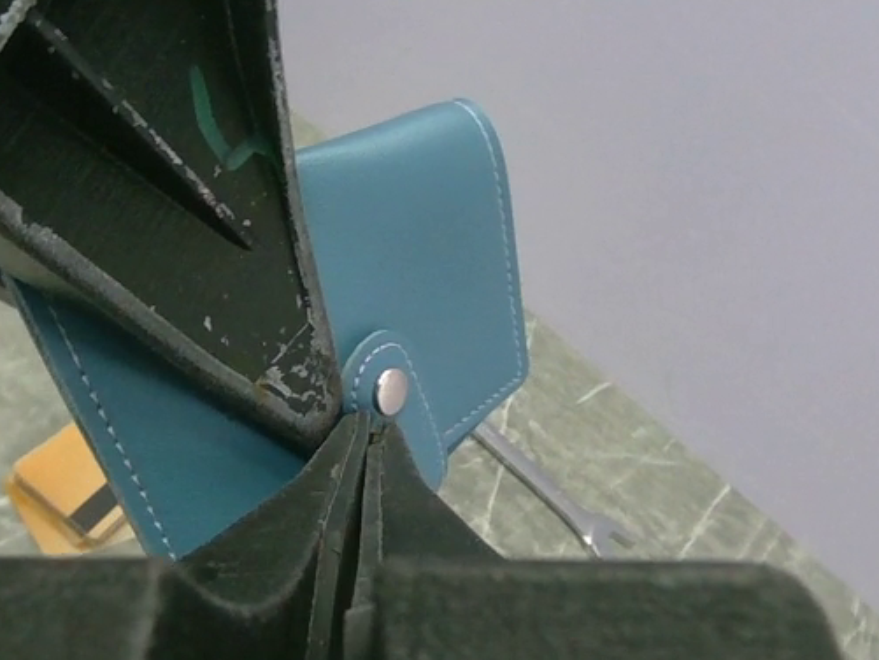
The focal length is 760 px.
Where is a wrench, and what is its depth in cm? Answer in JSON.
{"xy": [599, 527], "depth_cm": 58.2}
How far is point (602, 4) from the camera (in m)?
0.575
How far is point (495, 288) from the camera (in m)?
0.172
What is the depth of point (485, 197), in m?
0.167
